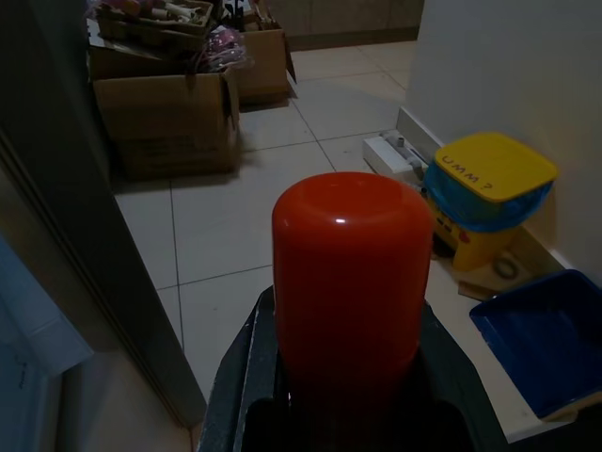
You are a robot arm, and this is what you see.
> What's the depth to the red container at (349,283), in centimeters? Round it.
Roughly 6 centimeters.
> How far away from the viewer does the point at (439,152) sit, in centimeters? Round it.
Roughly 94 centimeters.
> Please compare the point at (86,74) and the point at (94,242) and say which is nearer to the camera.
The point at (94,242).
